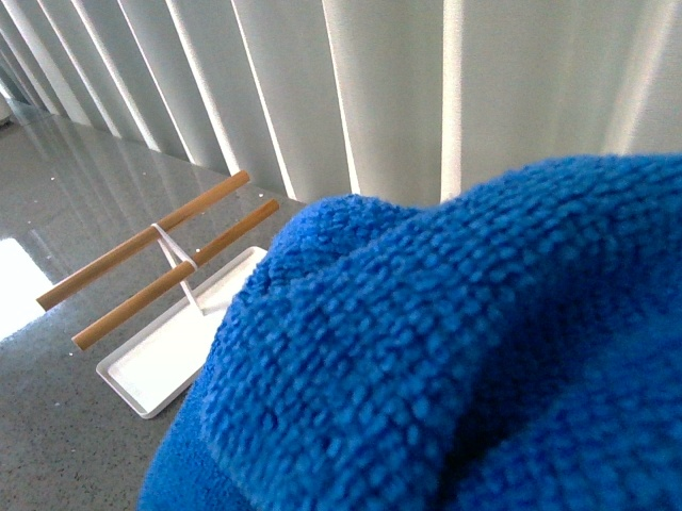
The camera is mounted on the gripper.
Between the spot at pixel <372, 155> and the towel at pixel <448, 351>, how far is it?
[A] 87.4 centimeters
[B] 53.7 centimeters
[C] 231.4 centimeters
[D] 142.2 centimeters
Answer:
[B] 53.7 centimeters
Between the spot at pixel <62, 260> and the spot at pixel <13, 180>, how far is it?
[A] 221.6 centimeters
[B] 47.0 centimeters
[C] 102.0 centimeters
[D] 481.2 centimeters
Answer:
[B] 47.0 centimeters
Between the spot at pixel <653, 94> and the spot at pixel <278, 250>, how far is it?
[A] 36.4 centimeters
[B] 128.1 centimeters
[C] 68.2 centimeters
Answer:
[A] 36.4 centimeters
